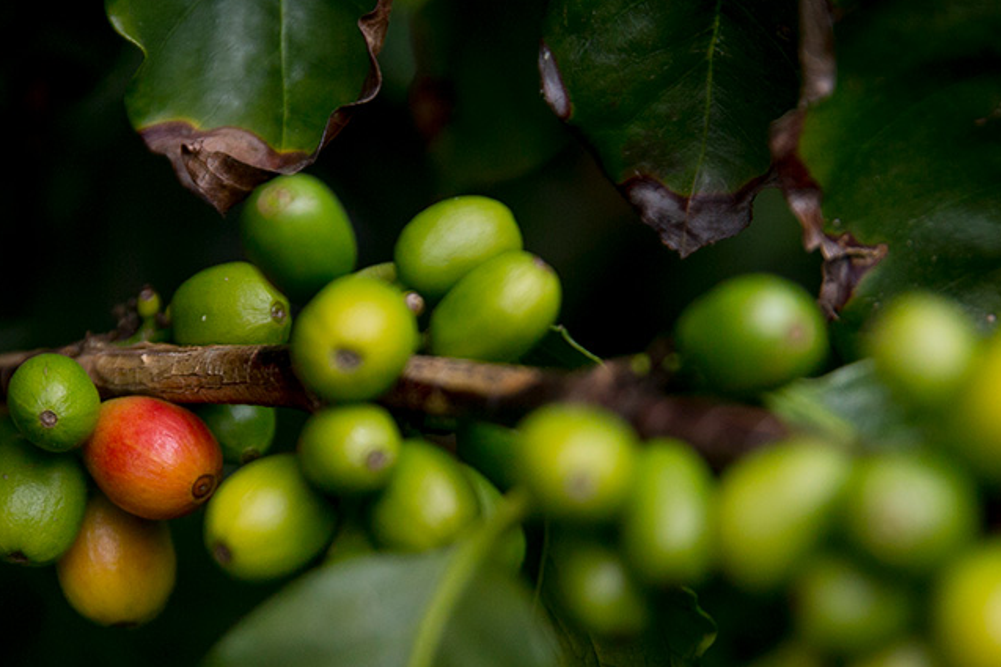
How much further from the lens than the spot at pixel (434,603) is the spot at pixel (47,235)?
12.6 cm
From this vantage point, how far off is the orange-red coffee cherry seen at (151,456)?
16.6 cm
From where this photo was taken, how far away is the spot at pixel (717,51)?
19.7 cm
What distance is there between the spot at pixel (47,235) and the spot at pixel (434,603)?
14.8 cm
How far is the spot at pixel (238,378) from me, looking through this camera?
17.0 cm
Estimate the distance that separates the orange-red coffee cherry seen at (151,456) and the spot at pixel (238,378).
1.3 cm
